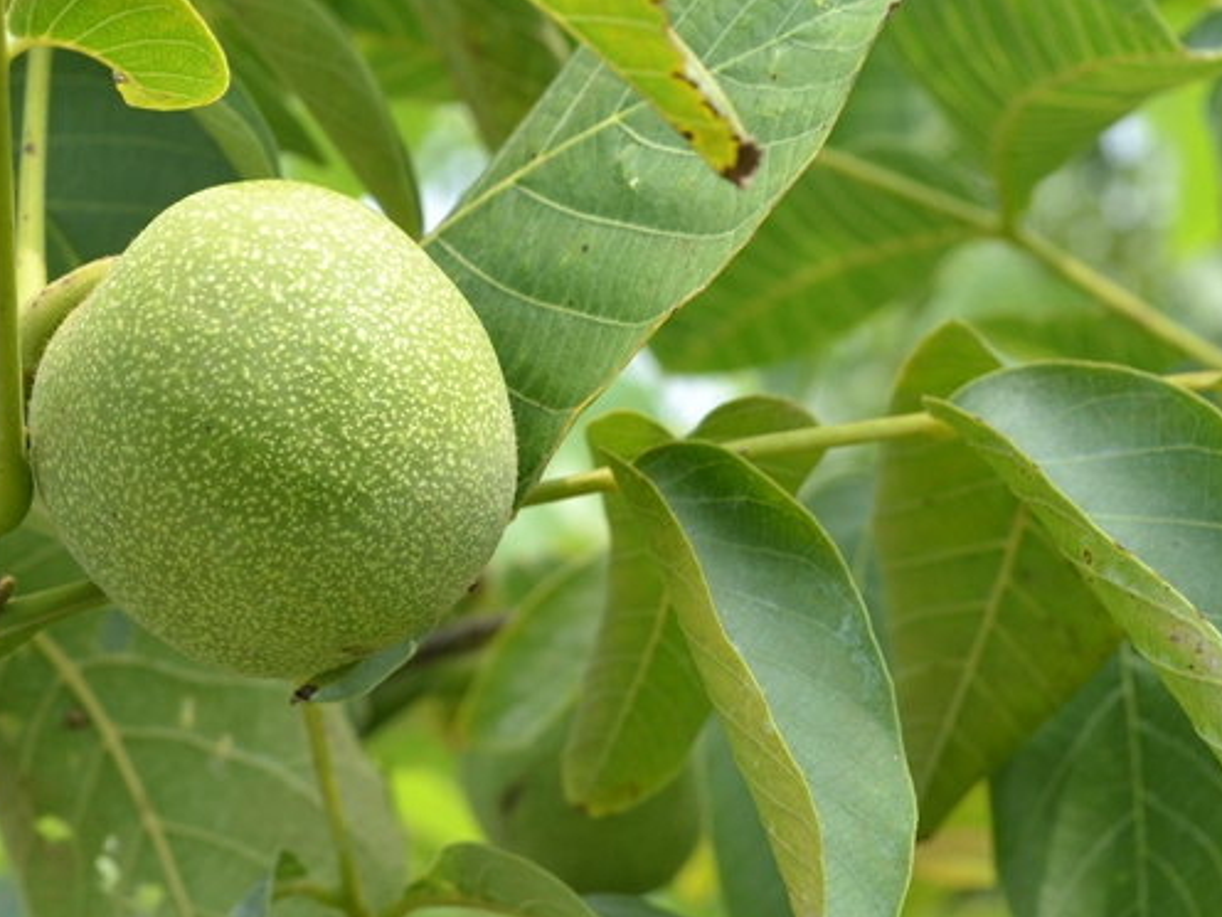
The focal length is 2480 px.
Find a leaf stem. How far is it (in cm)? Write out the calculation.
Pixel: (794, 444)
Edges: (523, 499), (1218, 375)
Size in pixels = √((1218 - 523)² + (499 - 375)²) = 706 px
Actual size ≈ 7.6 cm
Distance = focal length × actual size / size in pixels = 2480 × 7.6 / 706 = 26.7 cm
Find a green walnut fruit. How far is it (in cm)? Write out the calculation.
Pixel: (277, 432)
Edges: (153, 225), (400, 639)
Size in pixels = √((400 - 153)² + (639 - 225)²) = 482 px
Actual size ≈ 4.3 cm
Distance = focal length × actual size / size in pixels = 2480 × 4.3 / 482 = 22.1 cm
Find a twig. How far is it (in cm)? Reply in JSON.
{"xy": [356, 898], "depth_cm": 28.9}
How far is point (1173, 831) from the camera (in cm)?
28.5
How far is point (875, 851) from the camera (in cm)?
22.7
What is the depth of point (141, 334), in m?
0.22
